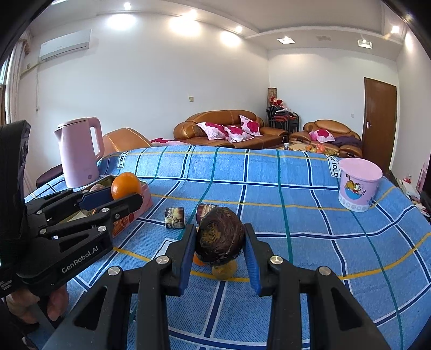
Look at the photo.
- nearer of the dark brown fruit @ (x=220, y=237) and the point at (x=221, y=140): the dark brown fruit @ (x=220, y=237)
- the point at (x=252, y=70) depth value: 11 feet
- the dark brown fruit @ (x=220, y=237) to the point at (x=221, y=140) dist: 7 feet
- real distance the point at (x=278, y=199) to the point at (x=252, y=70): 14 feet
- distance camera to the point at (x=278, y=199): 1 foot
- direct distance the point at (x=329, y=140)–the point at (x=290, y=168): 10 feet
